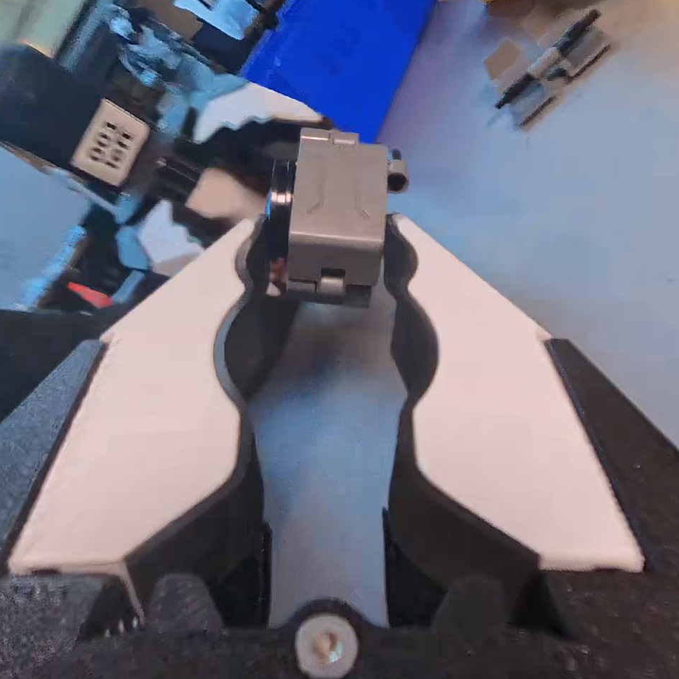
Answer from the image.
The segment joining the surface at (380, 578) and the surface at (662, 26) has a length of 0.251 m.
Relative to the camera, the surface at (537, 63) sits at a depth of 0.270 m.
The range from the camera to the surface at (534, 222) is 0.240 m.
